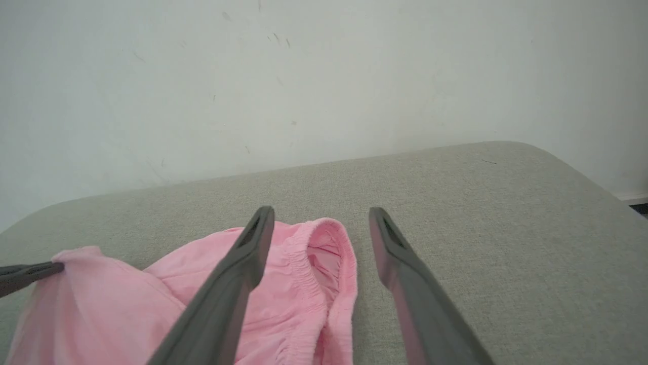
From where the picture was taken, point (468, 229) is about 26.4 centimeters away.
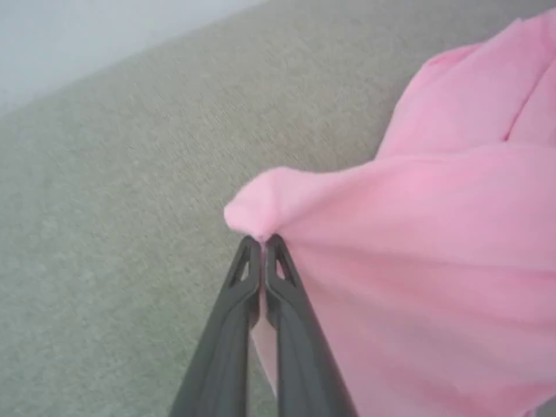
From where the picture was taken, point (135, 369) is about 13.0 centimeters away.
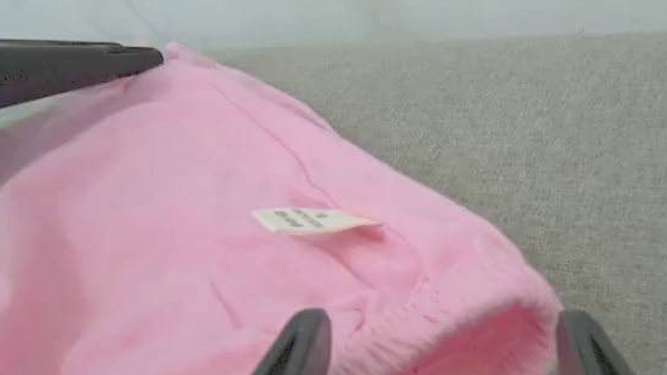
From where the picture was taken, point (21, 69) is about 29.9 centimeters away.
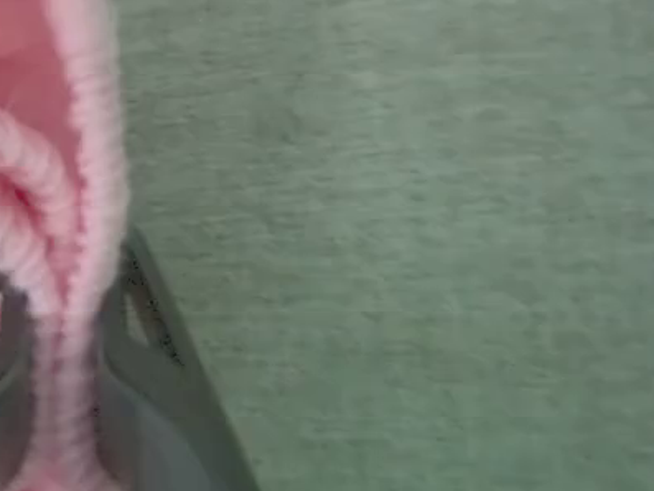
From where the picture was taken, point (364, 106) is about 12.4 centimeters away.
